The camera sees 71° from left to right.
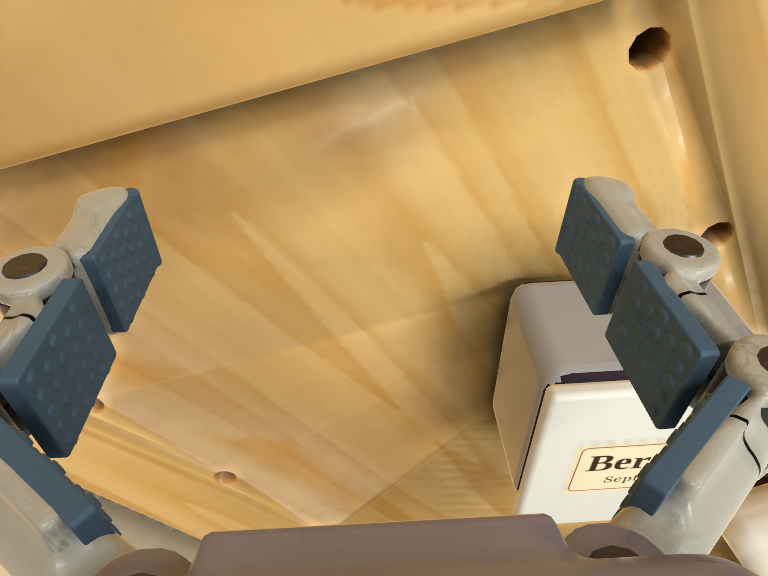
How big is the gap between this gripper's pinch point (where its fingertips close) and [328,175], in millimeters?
90

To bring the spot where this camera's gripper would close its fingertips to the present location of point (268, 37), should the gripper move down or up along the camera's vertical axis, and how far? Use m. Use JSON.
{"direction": "up", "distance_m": 0.062}

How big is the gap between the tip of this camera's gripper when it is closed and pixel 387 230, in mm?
104

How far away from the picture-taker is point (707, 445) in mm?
75

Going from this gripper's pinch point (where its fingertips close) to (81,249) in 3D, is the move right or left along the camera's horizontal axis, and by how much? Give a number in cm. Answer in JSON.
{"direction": "left", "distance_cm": 5.5}

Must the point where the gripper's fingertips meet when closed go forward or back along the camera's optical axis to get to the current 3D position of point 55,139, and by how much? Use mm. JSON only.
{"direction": "forward", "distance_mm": 49}

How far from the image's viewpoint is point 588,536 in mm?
64

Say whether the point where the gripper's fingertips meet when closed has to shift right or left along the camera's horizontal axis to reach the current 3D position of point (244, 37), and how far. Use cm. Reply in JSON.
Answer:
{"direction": "left", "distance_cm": 3.8}

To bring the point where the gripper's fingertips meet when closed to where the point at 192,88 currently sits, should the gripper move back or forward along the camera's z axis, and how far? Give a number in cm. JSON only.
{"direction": "forward", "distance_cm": 4.0}

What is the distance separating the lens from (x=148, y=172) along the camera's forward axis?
0.22 meters

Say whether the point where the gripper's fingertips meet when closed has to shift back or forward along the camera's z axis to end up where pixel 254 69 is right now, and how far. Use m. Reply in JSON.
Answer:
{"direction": "forward", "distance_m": 0.037}

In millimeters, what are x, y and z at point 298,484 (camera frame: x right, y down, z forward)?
(-61, 140, 379)

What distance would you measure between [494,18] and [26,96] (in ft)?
0.51

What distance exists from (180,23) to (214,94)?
0.02 meters

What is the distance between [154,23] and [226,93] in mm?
29

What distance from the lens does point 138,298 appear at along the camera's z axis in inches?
5.03

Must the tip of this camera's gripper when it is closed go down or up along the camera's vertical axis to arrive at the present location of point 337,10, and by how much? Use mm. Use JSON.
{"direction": "up", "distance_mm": 68}

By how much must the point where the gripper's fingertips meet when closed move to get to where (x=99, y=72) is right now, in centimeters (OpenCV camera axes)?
(-8.7, -5.2, 3.5)

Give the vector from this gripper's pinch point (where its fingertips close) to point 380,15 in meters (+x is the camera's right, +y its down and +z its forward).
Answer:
(0.005, -0.067, 0.029)

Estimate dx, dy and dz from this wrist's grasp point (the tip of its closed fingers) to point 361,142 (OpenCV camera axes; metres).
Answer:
(-0.003, -0.040, 0.075)
